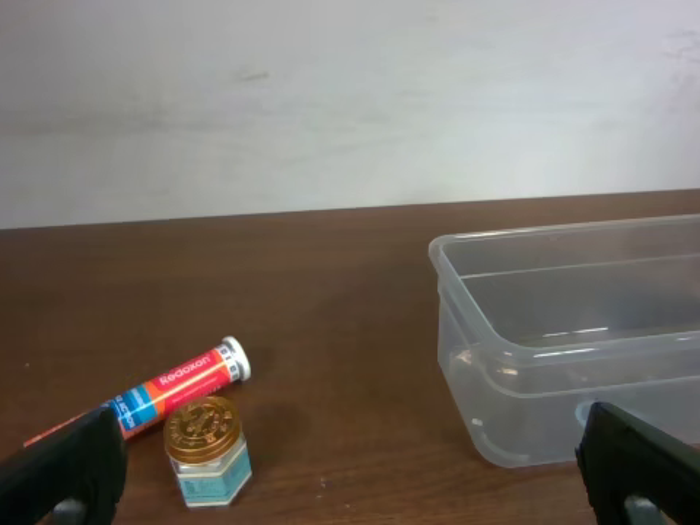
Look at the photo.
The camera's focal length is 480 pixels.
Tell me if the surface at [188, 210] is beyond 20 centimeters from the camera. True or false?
True

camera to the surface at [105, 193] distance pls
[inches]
I'd say 23.2 inches.

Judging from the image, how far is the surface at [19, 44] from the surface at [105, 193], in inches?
That's roughly 6.9 inches.

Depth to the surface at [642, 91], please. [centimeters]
Maybe 59.1 centimeters.

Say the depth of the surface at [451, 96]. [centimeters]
That's 57.3 centimeters.

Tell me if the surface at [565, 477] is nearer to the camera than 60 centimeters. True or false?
True

